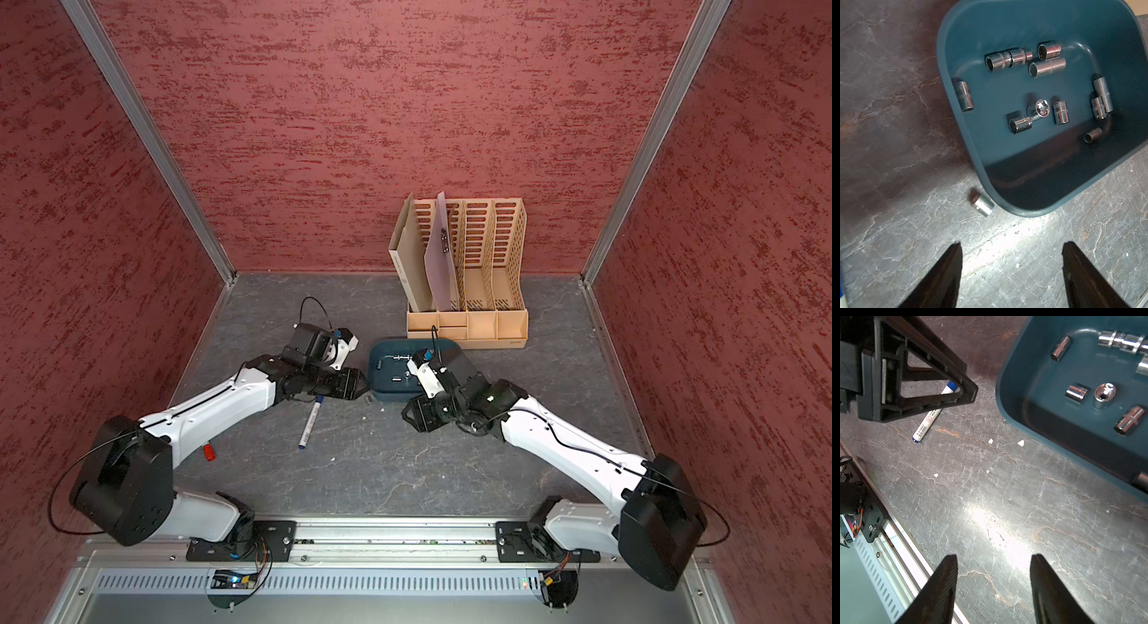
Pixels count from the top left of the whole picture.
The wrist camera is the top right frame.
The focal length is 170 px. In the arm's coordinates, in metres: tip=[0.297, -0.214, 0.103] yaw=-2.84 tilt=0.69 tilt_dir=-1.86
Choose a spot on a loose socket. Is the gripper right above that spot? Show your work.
Loose socket: pixel (983, 205)
Spot straight below the gripper: (974, 212)
Error right in the picture ≈ 0.006 m
Error up in the picture ≈ 0.009 m
Picture right, in the arm's axes = (cos(yaw), sin(yaw)) = (cos(-2.84), sin(-2.84)) = (-0.955, -0.297)
Picture up, in the arm's axes = (-sin(yaw), cos(yaw)) = (0.297, -0.955)
Move = error right * picture right + error up * picture up = 0.006 * (-0.955, -0.297) + 0.009 * (0.297, -0.955) = (-0.003, -0.010) m
Goal = tip + move = (0.297, -0.214) + (-0.003, -0.010) = (0.294, -0.224) m
Length of the move = sqrt((-0.003)^2 + (-0.010)^2) = 0.010 m
Lined up (within 0.02 m)? 0.010 < 0.02, so yes
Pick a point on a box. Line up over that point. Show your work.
Box: pixel (1133, 79)
Spot straight below the gripper: (974, 212)
Error right in the picture ≈ 0.204 m
Error up in the picture ≈ 0.154 m
Picture right, in the arm's axes = (cos(yaw), sin(yaw)) = (cos(-2.84), sin(-2.84)) = (-0.955, -0.297)
Picture up, in the arm's axes = (-sin(yaw), cos(yaw)) = (0.297, -0.955)
Move = error right * picture right + error up * picture up = 0.204 * (-0.955, -0.297) + 0.154 * (0.297, -0.955) = (-0.149, -0.208) m
Goal = tip + move = (0.297, -0.214) + (-0.149, -0.208) = (0.148, -0.422) m
Length of the move = sqrt((-0.149)^2 + (-0.208)^2) = 0.256 m
Lined up before moving (within 0.02 m)? 0.256 >= 0.02, so no
